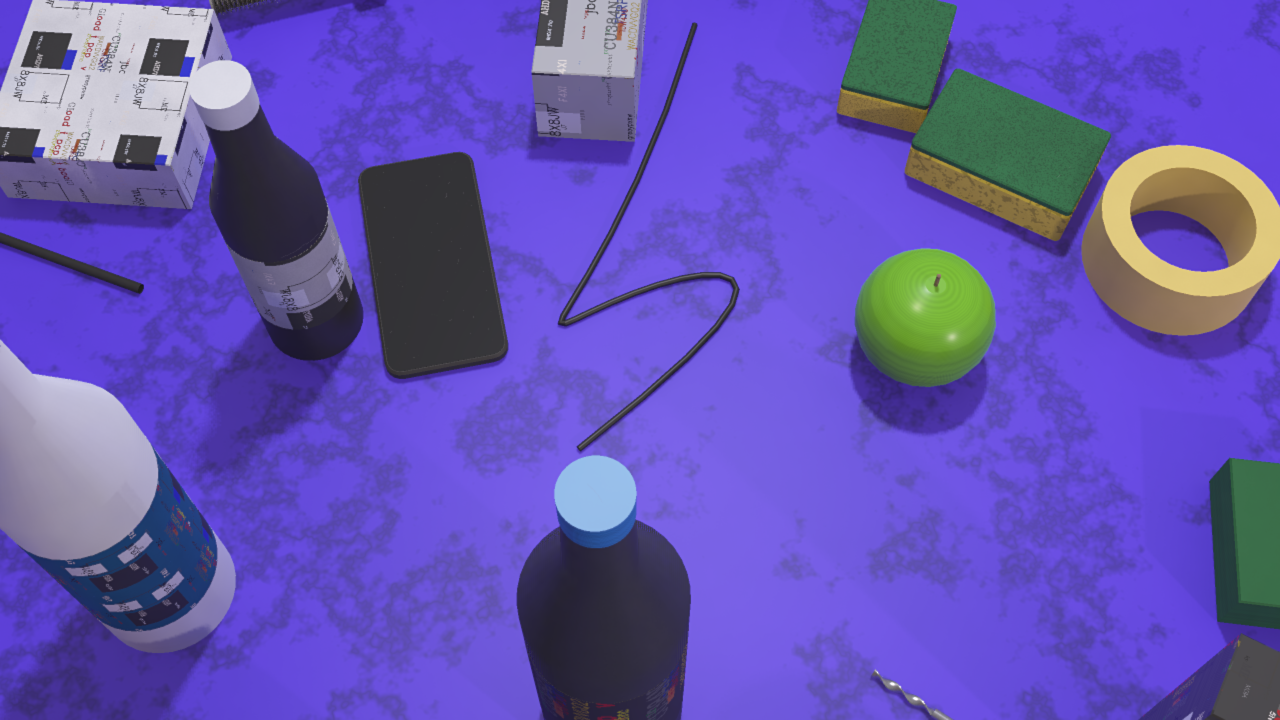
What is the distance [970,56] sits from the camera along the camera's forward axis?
3.311 feet

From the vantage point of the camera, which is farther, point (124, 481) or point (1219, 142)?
point (1219, 142)

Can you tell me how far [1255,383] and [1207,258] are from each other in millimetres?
90

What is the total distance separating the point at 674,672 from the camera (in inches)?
26.11

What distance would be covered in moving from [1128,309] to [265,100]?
1.913ft

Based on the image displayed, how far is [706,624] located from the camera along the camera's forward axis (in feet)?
2.692

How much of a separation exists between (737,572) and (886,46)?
37.4 cm

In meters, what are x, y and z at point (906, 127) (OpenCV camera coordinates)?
(0.178, -0.155, 0.974)

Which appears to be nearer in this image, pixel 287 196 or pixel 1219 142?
pixel 287 196

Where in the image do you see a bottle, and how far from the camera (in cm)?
[275, 221], 77.3 cm

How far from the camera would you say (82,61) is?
0.947 meters

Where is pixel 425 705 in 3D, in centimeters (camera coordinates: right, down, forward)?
(-11.8, 18.9, 80.0)

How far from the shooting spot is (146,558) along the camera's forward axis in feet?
2.343

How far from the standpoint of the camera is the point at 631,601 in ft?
1.941

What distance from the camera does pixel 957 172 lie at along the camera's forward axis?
93.1 cm

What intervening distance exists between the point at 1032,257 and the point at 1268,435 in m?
0.177

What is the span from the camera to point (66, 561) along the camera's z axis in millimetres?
683

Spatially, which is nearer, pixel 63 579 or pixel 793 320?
pixel 63 579
